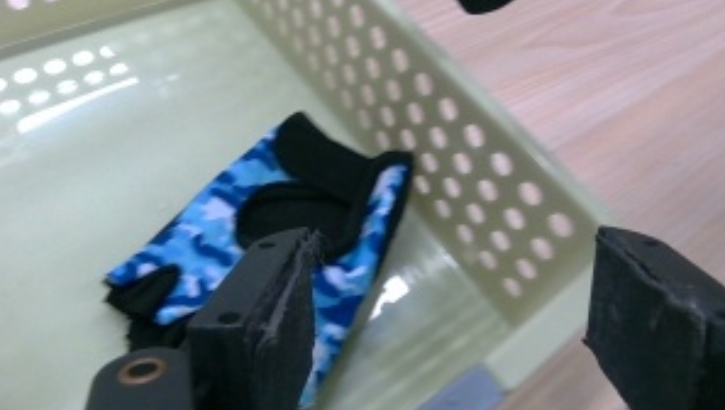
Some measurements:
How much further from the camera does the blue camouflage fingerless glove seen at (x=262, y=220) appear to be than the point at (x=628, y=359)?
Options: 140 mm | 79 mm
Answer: 140 mm
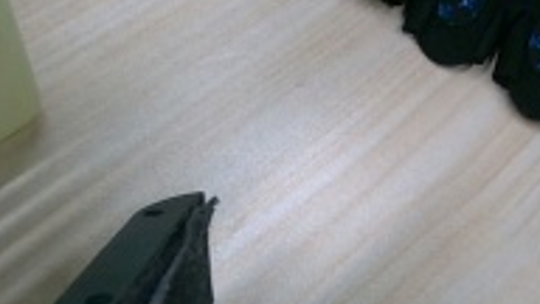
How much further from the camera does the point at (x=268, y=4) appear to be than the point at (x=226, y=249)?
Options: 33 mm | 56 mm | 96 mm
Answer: 33 mm
